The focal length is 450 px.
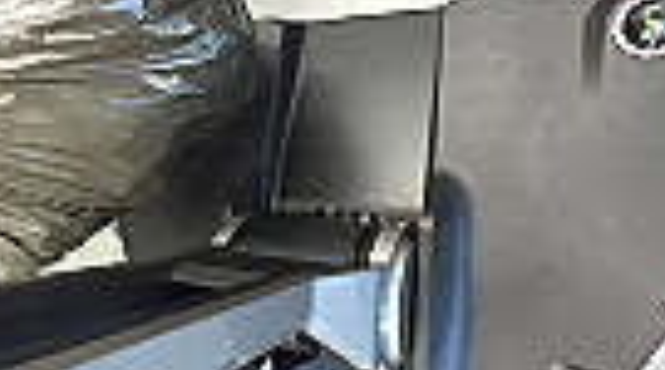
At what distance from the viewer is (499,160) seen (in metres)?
0.392

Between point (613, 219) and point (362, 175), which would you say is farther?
point (362, 175)

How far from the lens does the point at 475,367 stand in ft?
1.219

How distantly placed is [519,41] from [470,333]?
26.5 cm

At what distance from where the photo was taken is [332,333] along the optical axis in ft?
0.948

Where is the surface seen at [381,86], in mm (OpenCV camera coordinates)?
(56, -112, 501)

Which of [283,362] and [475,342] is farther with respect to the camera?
[475,342]

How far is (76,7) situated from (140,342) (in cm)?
23.4

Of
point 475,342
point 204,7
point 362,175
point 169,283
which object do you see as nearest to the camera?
point 169,283

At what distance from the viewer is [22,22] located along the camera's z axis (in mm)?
281

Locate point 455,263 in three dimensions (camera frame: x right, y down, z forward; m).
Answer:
(0.108, 0.069, 0.386)

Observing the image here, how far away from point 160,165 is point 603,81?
380 millimetres

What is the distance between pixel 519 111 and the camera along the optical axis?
0.393 meters

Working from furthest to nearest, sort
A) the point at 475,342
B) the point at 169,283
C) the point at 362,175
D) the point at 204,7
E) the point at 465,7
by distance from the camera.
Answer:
1. the point at 362,175
2. the point at 465,7
3. the point at 475,342
4. the point at 204,7
5. the point at 169,283

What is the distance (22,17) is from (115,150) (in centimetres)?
10.2

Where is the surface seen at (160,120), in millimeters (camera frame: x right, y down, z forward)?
(-131, -49, 342)

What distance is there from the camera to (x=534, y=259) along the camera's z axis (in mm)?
371

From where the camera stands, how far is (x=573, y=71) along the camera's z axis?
380 millimetres

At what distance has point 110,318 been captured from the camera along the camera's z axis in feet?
0.653

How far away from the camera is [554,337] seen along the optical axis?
357mm

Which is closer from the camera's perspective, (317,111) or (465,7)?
(465,7)

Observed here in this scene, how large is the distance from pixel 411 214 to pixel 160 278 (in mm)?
250

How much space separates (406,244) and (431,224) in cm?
3.2
